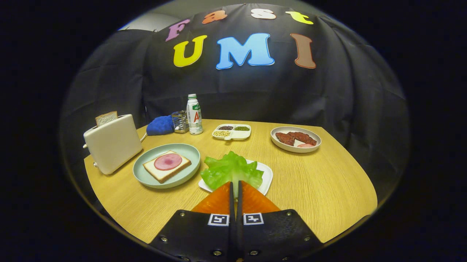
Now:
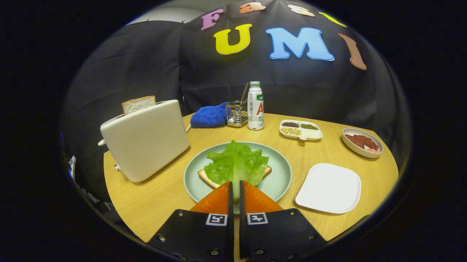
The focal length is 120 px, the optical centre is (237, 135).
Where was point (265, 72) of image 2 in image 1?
[210, 82]
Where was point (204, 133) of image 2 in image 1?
[156, 139]
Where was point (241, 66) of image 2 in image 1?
[191, 78]
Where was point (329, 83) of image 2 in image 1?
[269, 87]
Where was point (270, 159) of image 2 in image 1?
[194, 156]
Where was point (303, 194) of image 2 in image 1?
hidden
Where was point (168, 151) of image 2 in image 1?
[128, 153]
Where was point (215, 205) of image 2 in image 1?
on the gripper
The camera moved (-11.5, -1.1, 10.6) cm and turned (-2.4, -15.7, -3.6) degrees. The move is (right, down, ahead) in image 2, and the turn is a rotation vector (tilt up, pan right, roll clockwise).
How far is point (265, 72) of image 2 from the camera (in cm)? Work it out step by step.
Match in image 1: (210, 82)
Lens distortion: too large to triangulate
Depth ~ 56.2 cm
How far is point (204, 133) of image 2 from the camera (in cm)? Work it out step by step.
Match in image 1: (156, 139)
Lens distortion: too large to triangulate
Depth ~ 47.0 cm
